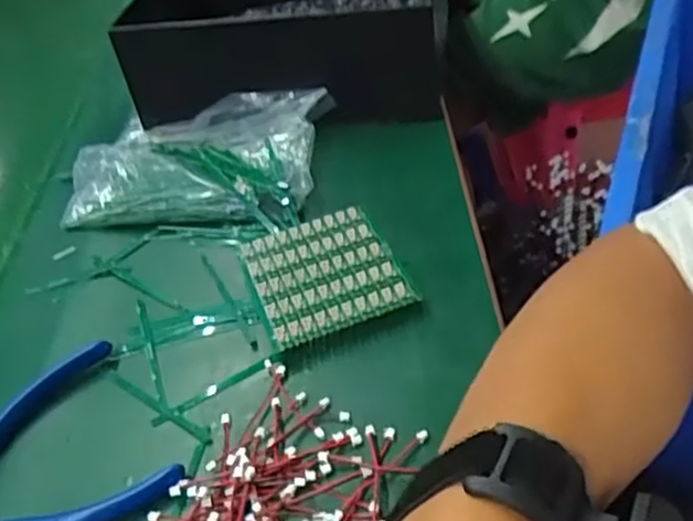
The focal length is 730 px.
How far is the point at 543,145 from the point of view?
122.2cm

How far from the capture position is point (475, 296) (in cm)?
39.3

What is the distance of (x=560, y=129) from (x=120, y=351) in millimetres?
972

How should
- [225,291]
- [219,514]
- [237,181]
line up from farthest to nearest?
[237,181] > [225,291] > [219,514]

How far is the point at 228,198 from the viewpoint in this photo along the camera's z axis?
46.7 centimetres

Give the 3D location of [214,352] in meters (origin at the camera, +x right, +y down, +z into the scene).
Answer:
(-0.071, 0.050, 0.393)

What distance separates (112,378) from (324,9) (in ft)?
1.286

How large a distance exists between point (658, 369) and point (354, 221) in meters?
0.199

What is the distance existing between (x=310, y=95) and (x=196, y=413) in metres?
0.255

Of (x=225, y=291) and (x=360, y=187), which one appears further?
(x=360, y=187)

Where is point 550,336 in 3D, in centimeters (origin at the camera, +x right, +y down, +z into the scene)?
(8.0, 3.0, 28.6)

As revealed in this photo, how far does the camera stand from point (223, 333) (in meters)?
0.402

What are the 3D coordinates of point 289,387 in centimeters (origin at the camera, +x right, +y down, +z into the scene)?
(-2.8, 6.4, 36.5)

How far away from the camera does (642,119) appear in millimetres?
545

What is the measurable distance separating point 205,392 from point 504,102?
78.0 centimetres

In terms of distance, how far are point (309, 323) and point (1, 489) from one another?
0.166 metres

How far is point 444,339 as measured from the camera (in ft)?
1.225

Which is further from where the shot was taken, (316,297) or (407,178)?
(407,178)

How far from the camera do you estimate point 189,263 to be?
0.455 metres

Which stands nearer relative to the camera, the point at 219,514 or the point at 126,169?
the point at 219,514

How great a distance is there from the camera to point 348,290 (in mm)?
393

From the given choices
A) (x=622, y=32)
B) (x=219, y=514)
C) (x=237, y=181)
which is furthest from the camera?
(x=622, y=32)

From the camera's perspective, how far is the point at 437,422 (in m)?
0.334
